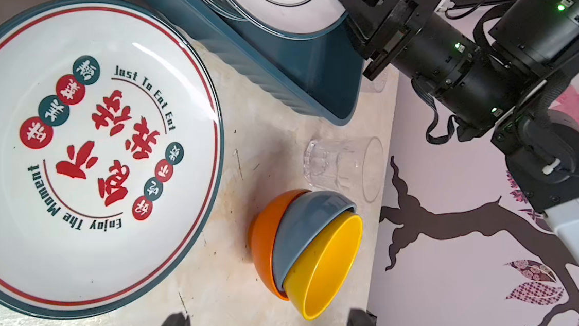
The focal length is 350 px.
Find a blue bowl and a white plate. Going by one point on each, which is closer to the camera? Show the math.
Blue bowl: pixel (312, 211), depth: about 34.1 cm
White plate: pixel (65, 229), depth: about 23.4 cm
Comparison: 23.4 < 34.1
Answer: white plate
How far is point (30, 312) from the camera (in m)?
0.201
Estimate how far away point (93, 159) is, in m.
0.246
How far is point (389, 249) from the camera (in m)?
0.831
